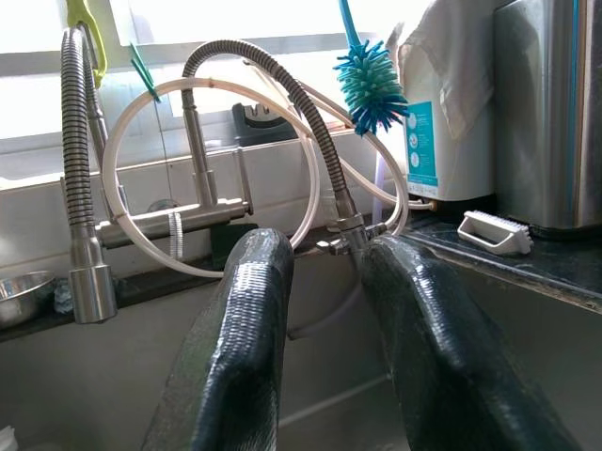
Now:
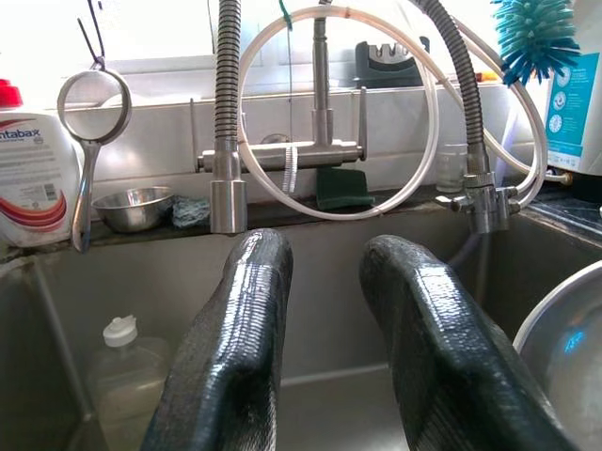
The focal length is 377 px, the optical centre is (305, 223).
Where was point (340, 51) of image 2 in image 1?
[219, 112]
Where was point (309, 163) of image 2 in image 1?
[196, 225]
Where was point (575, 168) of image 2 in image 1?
[435, 196]
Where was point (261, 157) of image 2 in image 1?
[146, 226]
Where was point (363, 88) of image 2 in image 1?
[239, 148]
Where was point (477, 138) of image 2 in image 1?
[341, 185]
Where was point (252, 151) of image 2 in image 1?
[134, 222]
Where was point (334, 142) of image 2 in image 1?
[219, 201]
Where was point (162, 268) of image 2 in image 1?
[47, 361]
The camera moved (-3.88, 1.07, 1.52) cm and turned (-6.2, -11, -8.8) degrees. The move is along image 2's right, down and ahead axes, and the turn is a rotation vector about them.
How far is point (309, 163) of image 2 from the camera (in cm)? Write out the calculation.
Match in image 1: (196, 225)
Lens distortion: small
Without the rotation = (196, 225) rotated by (6.2, 11, 8.8) degrees = (275, 174)
Disparity in x = 275 - 309 = -34 px
Pixels from centre = 275 - 305 = -30 px
Depth = (focal length * move right - pixels from centre * move ahead) / disparity = (377 * (-3.88) - (-30) * 1.52) / (-34) = (-1462.76 - (-45.6)) / (-34) = -1417.16 / (-34) = 41.7 cm
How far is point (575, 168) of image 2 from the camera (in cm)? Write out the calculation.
Match in image 1: (435, 196)
Lens distortion: small
Without the rotation = (435, 196) rotated by (6.2, 11, 8.8) degrees = (531, 179)
Disparity in x = 531 - 575 = -44 px
Pixels from centre = 531 - 305 = 226 px
Depth = (focal length * move right - pixels from centre * move ahead) / disparity = (377 * (-3.88) - 226 * 1.52) / (-44) = (-1462.76 - 343.52) / (-44) = -1806.28 / (-44) = 41.1 cm
